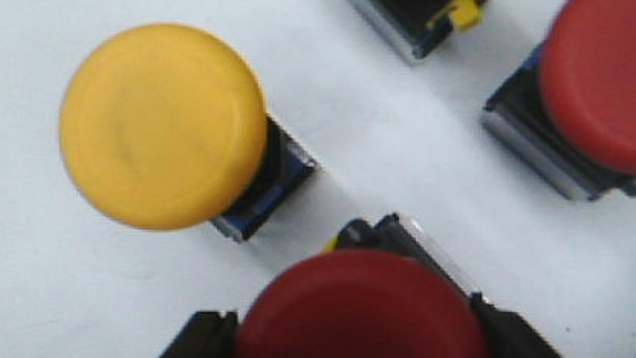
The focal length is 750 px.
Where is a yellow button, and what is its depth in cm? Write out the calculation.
Location: (164, 124)
Endpoints: (60, 126), (266, 126)
Size in pixels = 266 - 60 = 206 px
Actual size ≈ 3.8 cm
Distance = focal length × actual size / size in pixels = 750 × 3.8 / 206 = 13.8 cm
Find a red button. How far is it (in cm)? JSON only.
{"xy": [361, 352], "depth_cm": 10.3}
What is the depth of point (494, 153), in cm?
20.5
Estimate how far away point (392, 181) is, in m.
0.207
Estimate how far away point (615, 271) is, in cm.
20.1
